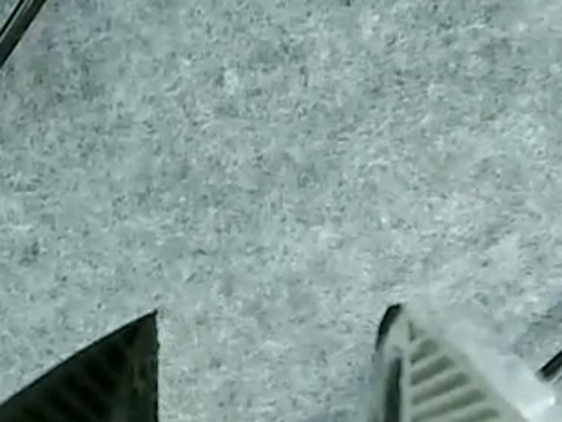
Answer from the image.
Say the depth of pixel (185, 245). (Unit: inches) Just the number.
7.7
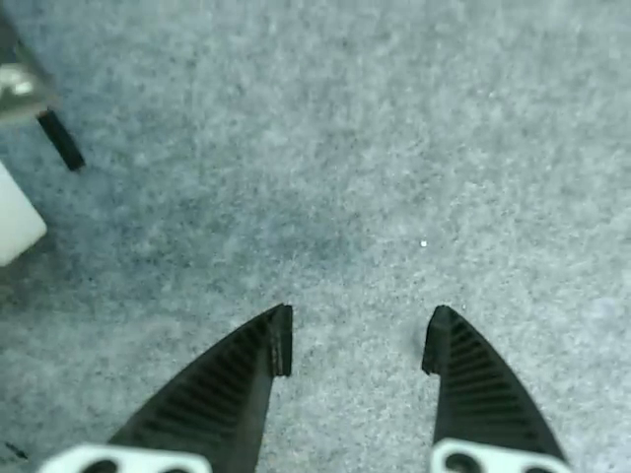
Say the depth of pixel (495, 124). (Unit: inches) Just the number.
5.6
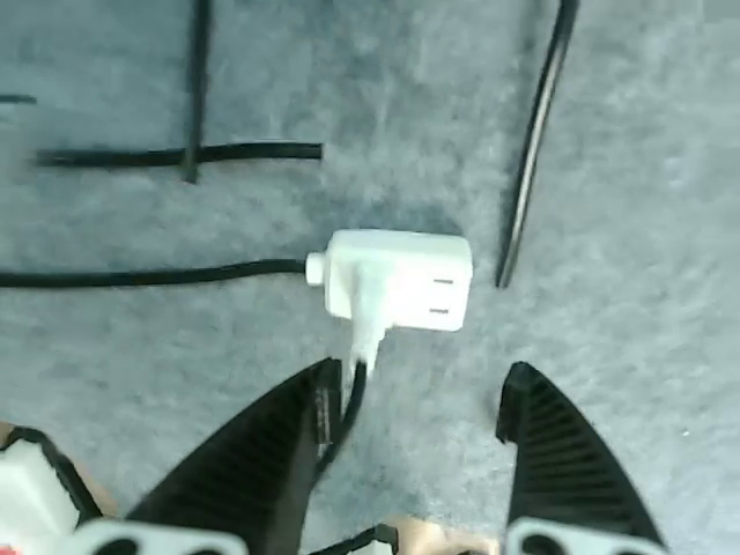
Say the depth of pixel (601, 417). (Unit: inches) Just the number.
9.0
